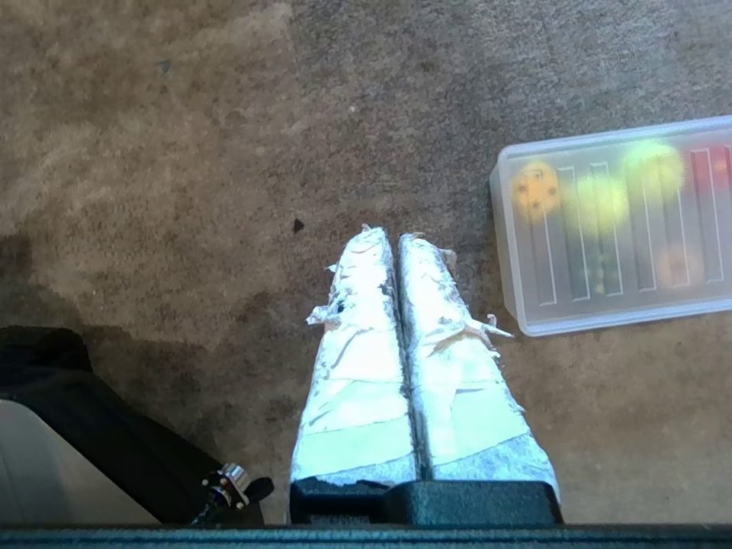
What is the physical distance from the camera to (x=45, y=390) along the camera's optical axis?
322 millimetres

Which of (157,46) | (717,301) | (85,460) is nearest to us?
(85,460)

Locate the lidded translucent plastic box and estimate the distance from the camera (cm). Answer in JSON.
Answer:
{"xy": [646, 221], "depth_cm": 50.0}

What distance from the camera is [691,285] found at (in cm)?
49.8

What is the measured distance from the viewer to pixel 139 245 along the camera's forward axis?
0.548m

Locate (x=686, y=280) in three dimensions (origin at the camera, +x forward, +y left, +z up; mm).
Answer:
(498, -321, -7)

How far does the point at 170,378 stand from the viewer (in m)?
0.556

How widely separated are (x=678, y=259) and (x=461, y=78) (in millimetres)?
294

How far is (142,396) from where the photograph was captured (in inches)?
21.92

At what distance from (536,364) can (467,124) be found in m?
0.282

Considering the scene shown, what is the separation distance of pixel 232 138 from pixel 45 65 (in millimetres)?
228

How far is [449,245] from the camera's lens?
55.3 centimetres

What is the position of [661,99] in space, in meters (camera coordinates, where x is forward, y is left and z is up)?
(0.552, -0.328, 0.195)

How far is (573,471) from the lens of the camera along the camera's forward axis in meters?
0.572

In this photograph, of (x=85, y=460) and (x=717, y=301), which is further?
(x=717, y=301)

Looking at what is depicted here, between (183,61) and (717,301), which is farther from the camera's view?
(183,61)

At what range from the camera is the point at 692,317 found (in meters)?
0.570

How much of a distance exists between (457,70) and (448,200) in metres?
0.144
